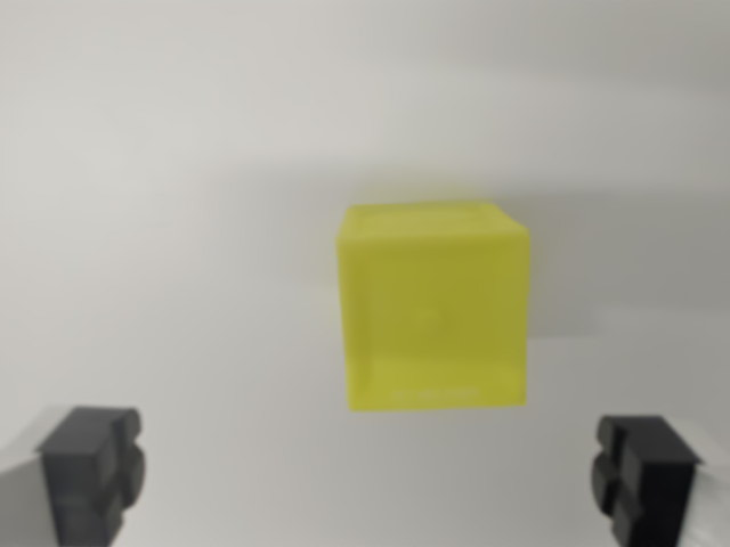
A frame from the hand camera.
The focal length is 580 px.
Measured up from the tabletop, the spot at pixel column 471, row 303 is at 5.0 centimetres.
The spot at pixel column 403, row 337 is 5.0 centimetres above the tabletop.
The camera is 21.3 centimetres above the tabletop.
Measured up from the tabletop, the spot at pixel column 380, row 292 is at 5.1 centimetres.
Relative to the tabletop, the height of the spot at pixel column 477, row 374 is 4.9 centimetres.
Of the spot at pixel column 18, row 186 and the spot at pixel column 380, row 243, the spot at pixel column 380, row 243 is higher.
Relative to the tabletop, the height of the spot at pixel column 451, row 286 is 5.0 centimetres.
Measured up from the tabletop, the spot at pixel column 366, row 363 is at 5.1 centimetres.
